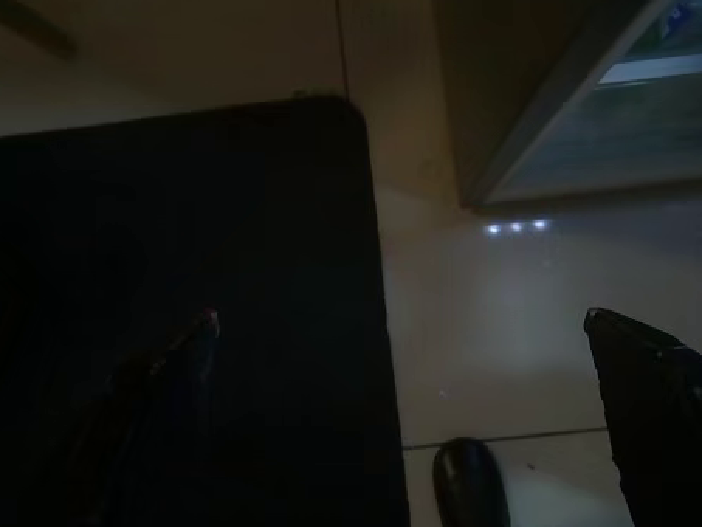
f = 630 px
As for point x=623, y=416 and point x=341, y=200, the farther away is point x=341, y=200.
The estimated depth of point x=412, y=276 from the camera is 65 centimetres.
The depth at point x=411, y=307 is 64 centimetres.
The depth at point x=397, y=392 is 63 centimetres.
The estimated distance from point x=412, y=276 to point x=623, y=416 is 55 centimetres.
Looking through the camera, point x=578, y=492 is about 61 centimetres away.
